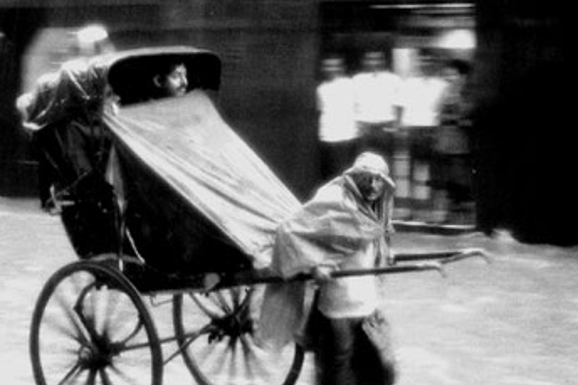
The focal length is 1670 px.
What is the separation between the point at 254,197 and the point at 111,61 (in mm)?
1065

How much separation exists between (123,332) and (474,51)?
23.8ft

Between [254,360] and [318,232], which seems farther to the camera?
[254,360]

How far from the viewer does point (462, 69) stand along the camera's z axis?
1833 cm

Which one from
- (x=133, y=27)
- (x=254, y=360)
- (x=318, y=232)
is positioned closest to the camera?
(x=318, y=232)

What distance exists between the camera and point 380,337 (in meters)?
8.56

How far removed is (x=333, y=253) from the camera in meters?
8.22

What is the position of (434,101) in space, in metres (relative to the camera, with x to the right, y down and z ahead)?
(1.61, -1.00, 18.46)

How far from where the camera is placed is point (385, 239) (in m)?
8.64

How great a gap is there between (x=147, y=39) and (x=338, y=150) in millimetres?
3384

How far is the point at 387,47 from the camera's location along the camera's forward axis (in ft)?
61.8

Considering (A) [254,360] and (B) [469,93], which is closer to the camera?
(A) [254,360]

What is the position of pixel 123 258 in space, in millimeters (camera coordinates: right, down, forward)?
(-874, 346, 8850)

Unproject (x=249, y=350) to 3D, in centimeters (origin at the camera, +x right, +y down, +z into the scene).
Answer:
(-23, 90, 958)

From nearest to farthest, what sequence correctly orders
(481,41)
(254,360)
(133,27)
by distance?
(254,360) → (481,41) → (133,27)

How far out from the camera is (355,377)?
8.53 m

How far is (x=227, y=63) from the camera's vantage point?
2033cm

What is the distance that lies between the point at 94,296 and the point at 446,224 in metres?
9.94

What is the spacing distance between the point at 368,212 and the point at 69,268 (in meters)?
1.64

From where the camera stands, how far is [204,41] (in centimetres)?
2052

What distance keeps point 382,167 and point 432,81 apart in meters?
10.2

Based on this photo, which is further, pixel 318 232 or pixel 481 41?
pixel 481 41

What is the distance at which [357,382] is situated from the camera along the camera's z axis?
8527mm
